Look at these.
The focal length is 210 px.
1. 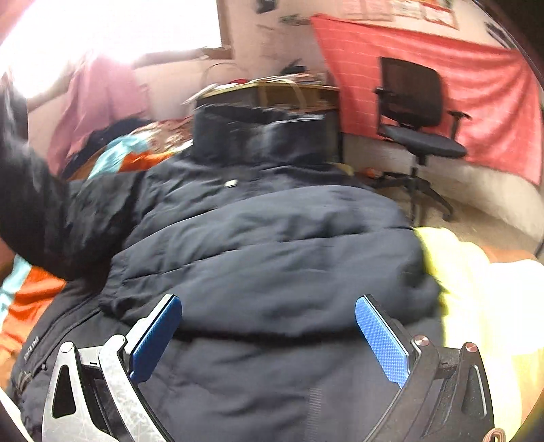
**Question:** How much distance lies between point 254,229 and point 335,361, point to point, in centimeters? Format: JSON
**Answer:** {"estimate_cm": 15.4}

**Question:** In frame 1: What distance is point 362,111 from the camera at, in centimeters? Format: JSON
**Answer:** {"estimate_cm": 122.5}

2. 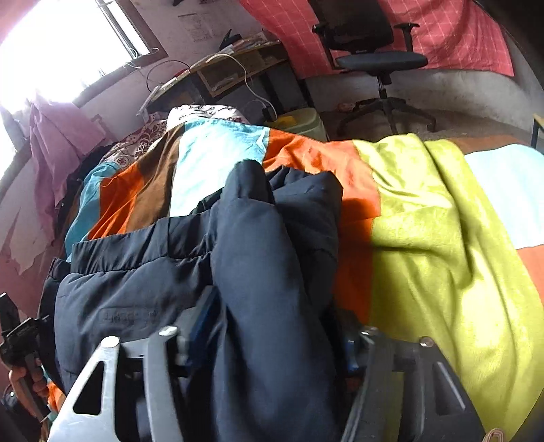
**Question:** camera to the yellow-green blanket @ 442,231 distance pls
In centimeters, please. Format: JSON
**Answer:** {"estimate_cm": 12.8}

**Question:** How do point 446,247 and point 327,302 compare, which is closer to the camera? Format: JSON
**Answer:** {"estimate": "point 327,302"}

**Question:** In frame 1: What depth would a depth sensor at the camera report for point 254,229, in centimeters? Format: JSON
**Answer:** {"estimate_cm": 22.5}

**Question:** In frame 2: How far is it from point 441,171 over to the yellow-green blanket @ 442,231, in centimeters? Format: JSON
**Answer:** {"estimate_cm": 13.1}

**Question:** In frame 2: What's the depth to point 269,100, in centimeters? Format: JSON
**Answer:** {"estimate_cm": 149.6}

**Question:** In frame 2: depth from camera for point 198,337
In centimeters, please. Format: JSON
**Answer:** {"estimate_cm": 6.9}

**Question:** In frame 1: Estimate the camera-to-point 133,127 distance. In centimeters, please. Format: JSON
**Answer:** {"estimate_cm": 55.1}

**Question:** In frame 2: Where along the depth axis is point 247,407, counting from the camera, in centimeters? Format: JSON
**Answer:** {"estimate_cm": 5.8}

